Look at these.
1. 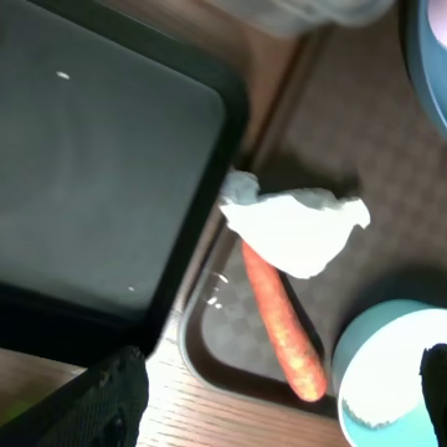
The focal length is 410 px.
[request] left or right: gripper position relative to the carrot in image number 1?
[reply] left
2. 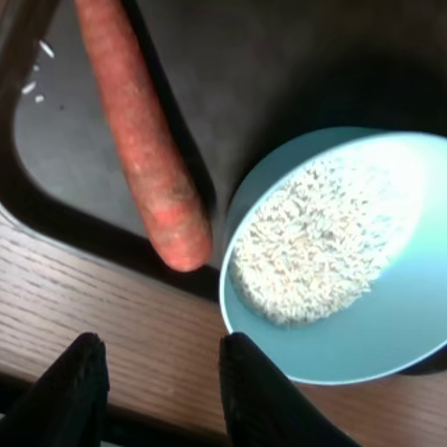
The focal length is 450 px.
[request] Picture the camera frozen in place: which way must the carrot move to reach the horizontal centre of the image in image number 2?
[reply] right
